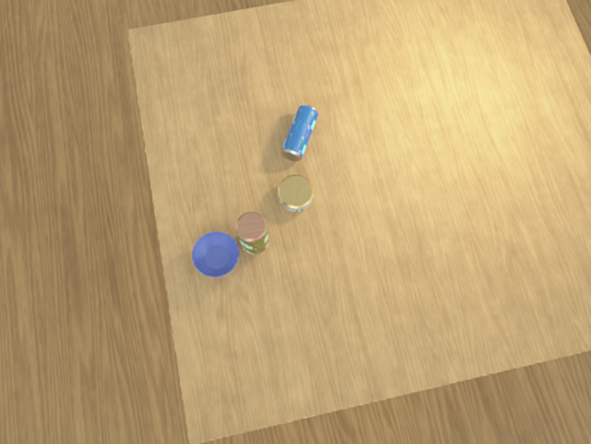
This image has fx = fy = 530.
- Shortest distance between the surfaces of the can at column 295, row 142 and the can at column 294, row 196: 0.04 m
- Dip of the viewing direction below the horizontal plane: 73°
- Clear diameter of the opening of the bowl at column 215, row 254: 0.10 m
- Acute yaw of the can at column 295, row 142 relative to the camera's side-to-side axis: 70°
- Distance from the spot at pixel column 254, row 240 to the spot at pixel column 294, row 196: 0.18 m
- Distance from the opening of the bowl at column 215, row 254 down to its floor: 0.03 m
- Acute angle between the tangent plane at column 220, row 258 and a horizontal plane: 0°
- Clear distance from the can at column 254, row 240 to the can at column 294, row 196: 0.07 m
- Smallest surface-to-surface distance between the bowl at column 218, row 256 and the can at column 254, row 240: 0.01 m
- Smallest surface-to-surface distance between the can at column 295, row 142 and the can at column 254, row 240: 0.19 m
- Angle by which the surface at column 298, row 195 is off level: 0°
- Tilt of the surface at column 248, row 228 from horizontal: 0°
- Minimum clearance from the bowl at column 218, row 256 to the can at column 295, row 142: 0.24 m
